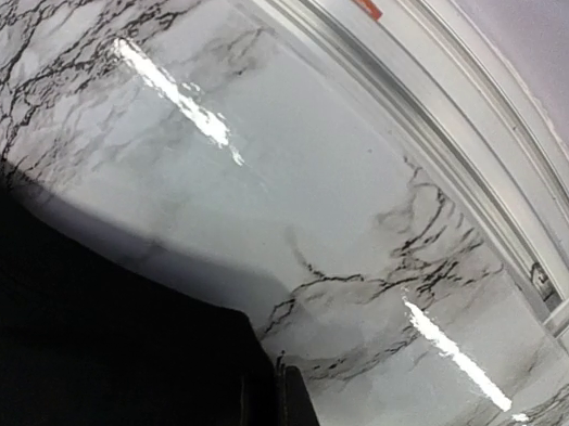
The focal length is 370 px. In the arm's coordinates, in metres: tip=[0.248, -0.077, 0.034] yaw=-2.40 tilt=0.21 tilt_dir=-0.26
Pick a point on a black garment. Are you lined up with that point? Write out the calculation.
Black garment: at (53, 356)
Where the gripper would land: (259, 344)
Gap right in the picture ~ -0.061 m
Gap up in the picture ~ 0.003 m
Picture right, in the arm's axes = (cos(yaw), sin(yaw)) = (cos(-2.40), sin(-2.40)) = (-0.737, -0.675)
Picture up, in the arm's axes = (-sin(yaw), cos(yaw)) = (0.675, -0.737)
Move = gap right * picture right + gap up * picture up = -0.061 * (-0.737, -0.675) + 0.003 * (0.675, -0.737) = (0.047, 0.039) m
Target = tip + move = (0.248, -0.077) + (0.047, 0.039) = (0.295, -0.038) m
Length of the move = sqrt(0.047**2 + 0.039**2) = 0.061 m
Lined up (within 0.02 m)? 0.061 >= 0.02, so no
